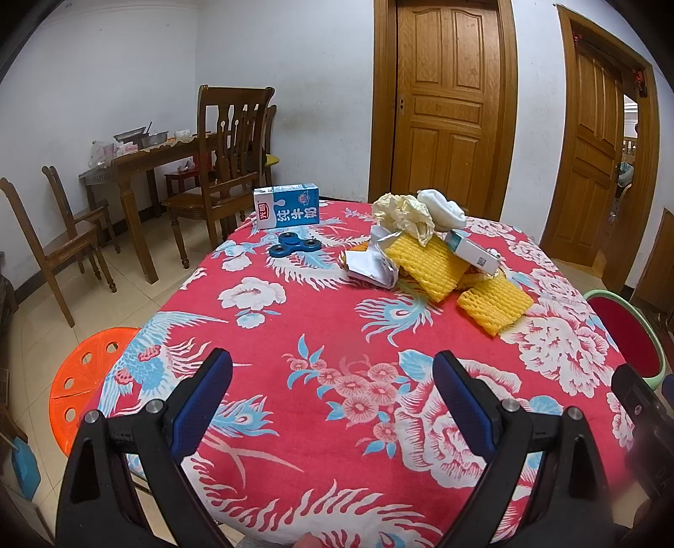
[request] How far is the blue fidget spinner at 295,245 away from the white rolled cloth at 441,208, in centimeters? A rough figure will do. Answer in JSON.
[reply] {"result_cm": 19}
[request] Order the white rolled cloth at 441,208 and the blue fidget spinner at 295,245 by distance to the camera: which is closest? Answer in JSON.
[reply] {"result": "white rolled cloth"}
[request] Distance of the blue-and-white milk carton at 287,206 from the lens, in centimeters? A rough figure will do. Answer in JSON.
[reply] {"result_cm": 41}
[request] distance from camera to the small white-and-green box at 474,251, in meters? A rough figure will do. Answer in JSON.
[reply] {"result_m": 0.23}
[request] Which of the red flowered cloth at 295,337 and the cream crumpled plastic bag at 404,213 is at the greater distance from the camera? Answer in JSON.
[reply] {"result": "cream crumpled plastic bag"}
